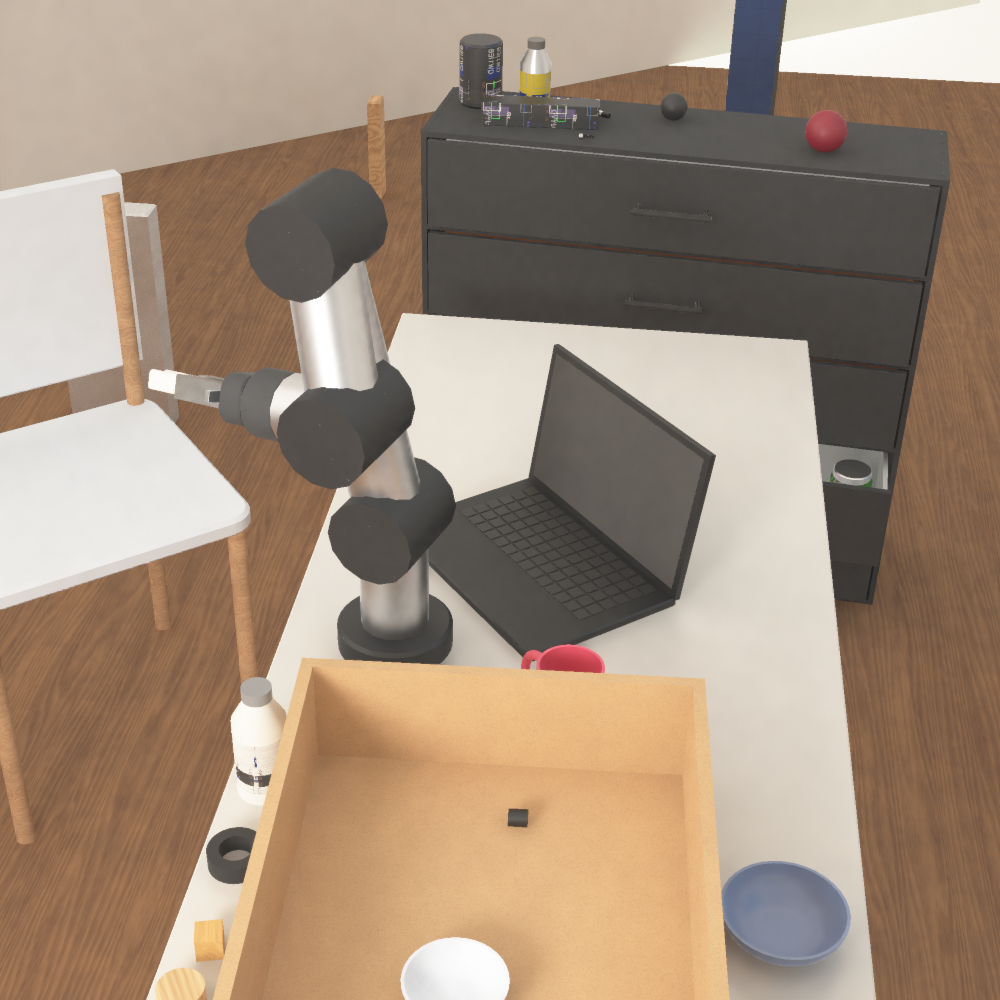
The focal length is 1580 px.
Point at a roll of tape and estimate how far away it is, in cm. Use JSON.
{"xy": [225, 846], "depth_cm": 150.9}
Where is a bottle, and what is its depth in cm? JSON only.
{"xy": [256, 738], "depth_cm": 152.1}
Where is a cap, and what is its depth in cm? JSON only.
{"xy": [517, 817], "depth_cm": 153.7}
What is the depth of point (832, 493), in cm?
266.2
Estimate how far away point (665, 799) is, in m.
1.583
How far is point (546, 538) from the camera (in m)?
1.947
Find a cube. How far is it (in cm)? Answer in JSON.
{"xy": [209, 940], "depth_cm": 139.4}
